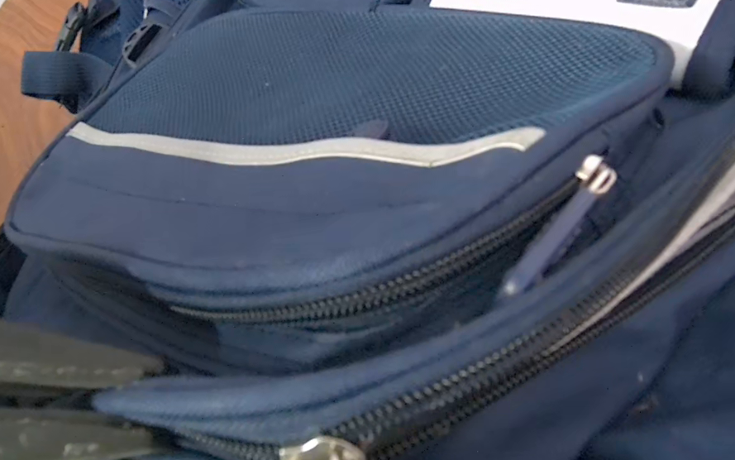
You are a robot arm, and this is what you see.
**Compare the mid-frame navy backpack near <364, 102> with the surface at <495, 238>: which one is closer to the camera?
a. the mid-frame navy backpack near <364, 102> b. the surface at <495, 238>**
b. the surface at <495, 238>

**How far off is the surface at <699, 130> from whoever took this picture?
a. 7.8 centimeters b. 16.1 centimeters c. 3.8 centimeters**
b. 16.1 centimeters

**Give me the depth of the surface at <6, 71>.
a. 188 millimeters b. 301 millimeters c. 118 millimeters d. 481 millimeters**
d. 481 millimeters

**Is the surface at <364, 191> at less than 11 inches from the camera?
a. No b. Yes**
b. Yes

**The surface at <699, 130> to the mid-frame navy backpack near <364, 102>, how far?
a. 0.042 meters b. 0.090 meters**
b. 0.090 meters

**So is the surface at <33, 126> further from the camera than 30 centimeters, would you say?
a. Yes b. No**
a. Yes

